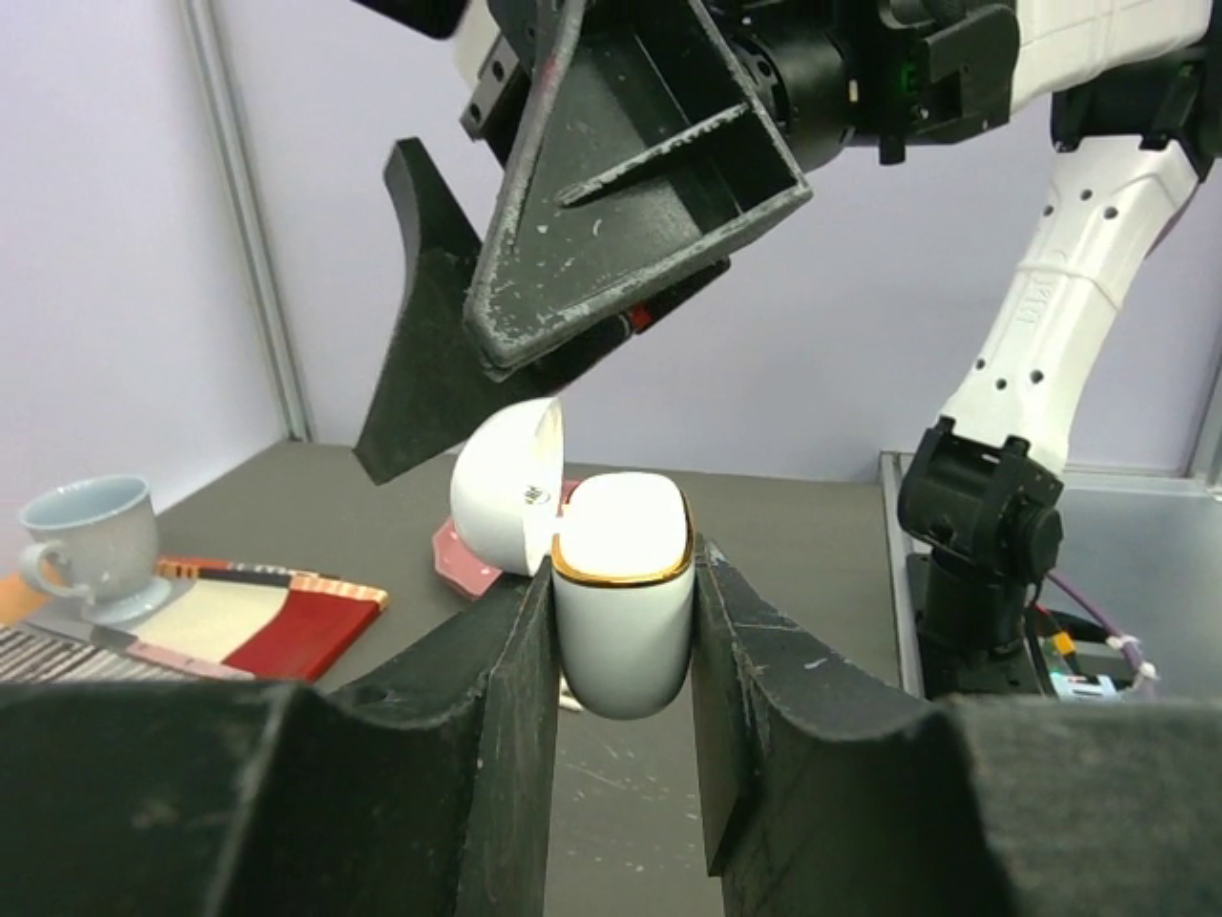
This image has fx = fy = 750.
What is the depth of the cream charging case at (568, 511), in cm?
12.1
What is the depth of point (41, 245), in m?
0.650
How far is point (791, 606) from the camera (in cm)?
56.7
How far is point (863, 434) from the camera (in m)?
0.780
